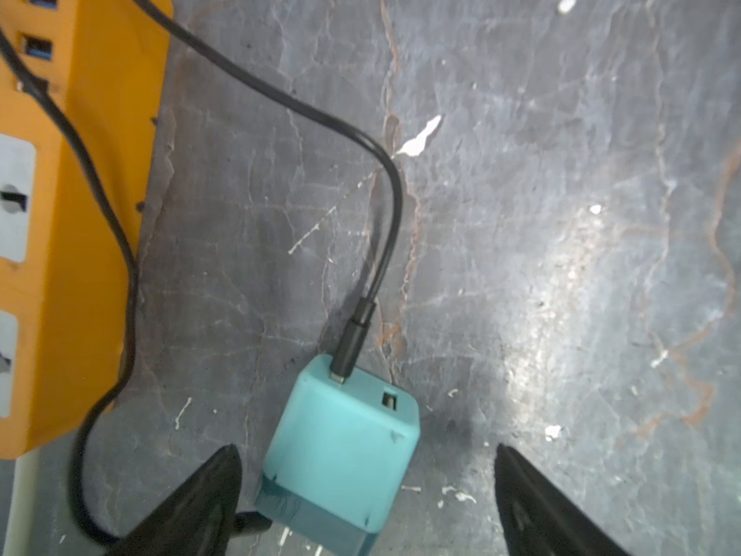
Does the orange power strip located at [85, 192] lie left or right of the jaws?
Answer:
left
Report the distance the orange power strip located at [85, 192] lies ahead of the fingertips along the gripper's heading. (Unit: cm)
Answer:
4.1
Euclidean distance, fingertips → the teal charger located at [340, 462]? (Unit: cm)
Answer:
1.1
